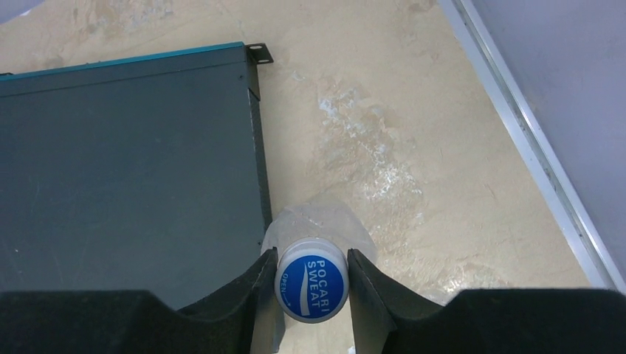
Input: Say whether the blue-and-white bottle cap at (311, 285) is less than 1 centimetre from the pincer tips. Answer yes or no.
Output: no
